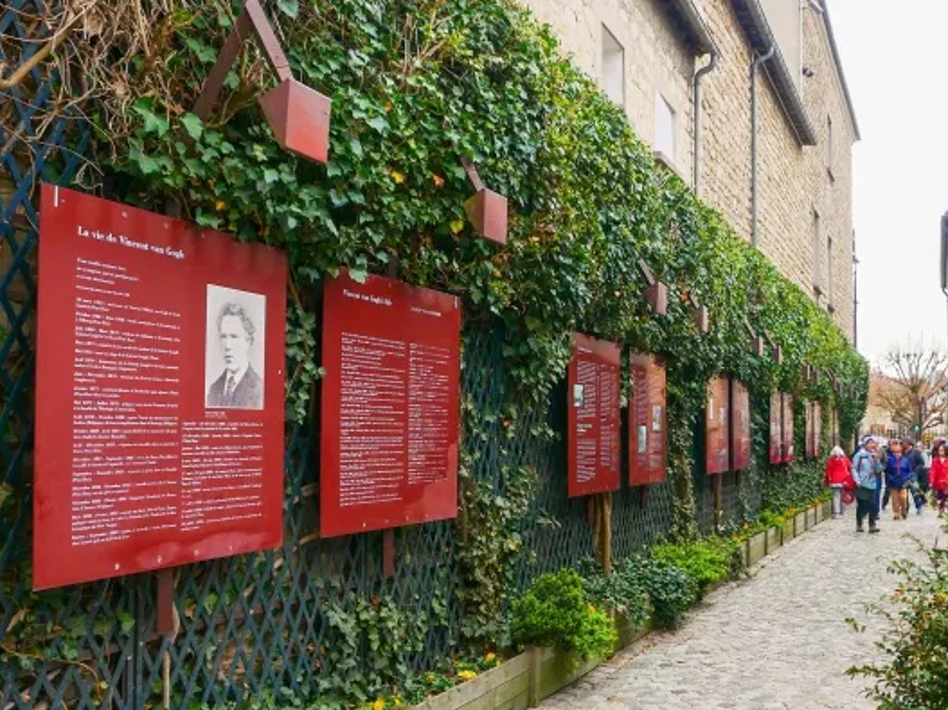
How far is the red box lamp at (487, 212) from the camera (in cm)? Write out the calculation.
Endpoints: (487, 188), (487, 240)
Real size ≈ 26.7 cm
Size in pixels = 240 - 188 = 52 px
Focal length ≈ 1040 px
Depth = focal length · real size / size in pixels = 1040 · 26.7 / 52 = 534.0 cm
